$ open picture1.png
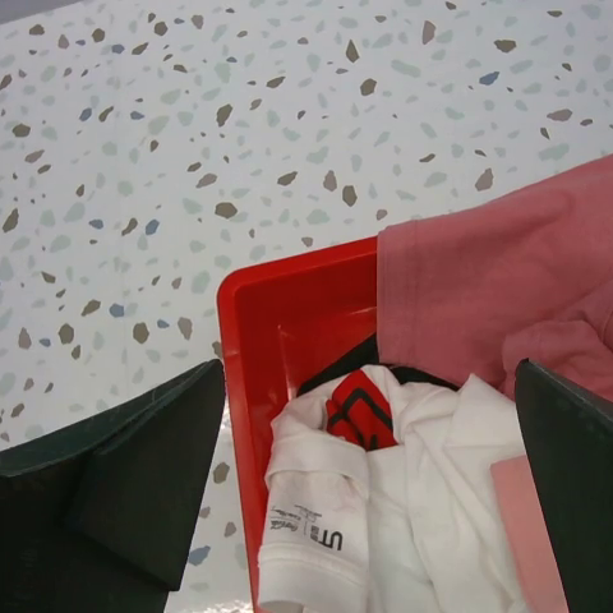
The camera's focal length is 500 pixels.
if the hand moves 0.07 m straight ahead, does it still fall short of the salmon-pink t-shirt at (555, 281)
yes
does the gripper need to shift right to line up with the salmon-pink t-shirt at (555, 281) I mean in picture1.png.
yes
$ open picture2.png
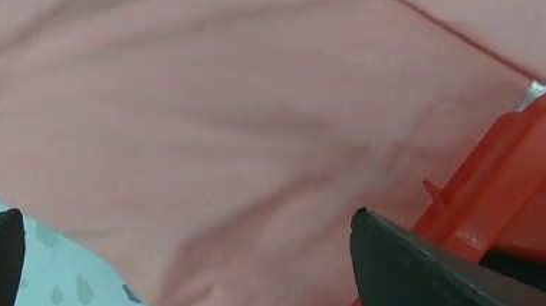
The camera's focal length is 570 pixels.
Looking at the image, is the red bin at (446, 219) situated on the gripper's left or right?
Right, no doubt.
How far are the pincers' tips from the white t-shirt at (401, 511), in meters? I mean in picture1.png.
0.19 m.
